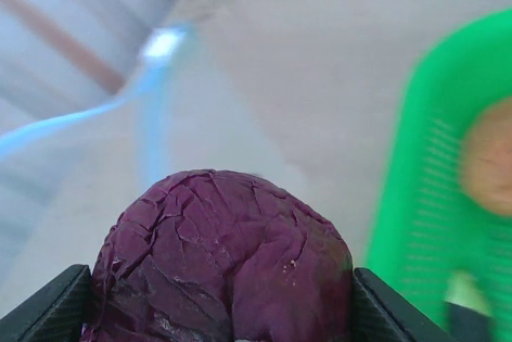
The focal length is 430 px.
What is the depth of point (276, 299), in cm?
7.6
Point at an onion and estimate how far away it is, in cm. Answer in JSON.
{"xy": [217, 290], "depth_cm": 7.7}
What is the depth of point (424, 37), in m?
0.414
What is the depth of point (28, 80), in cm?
66.2
